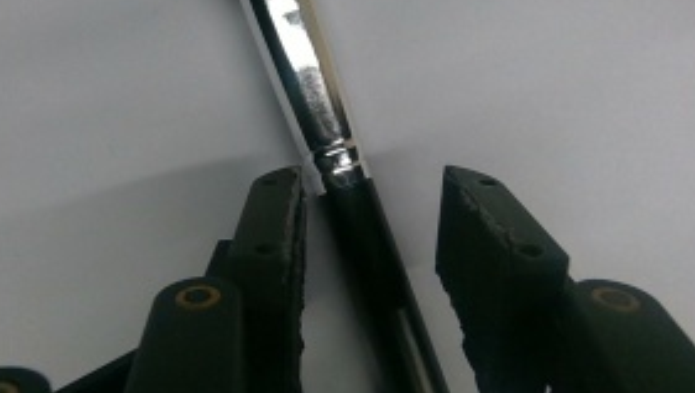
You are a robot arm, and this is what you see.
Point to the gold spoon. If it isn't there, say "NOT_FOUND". NOT_FOUND
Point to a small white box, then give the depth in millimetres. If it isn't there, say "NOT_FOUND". NOT_FOUND
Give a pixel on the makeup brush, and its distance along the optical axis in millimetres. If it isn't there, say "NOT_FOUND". x=298, y=40, 94 millimetres
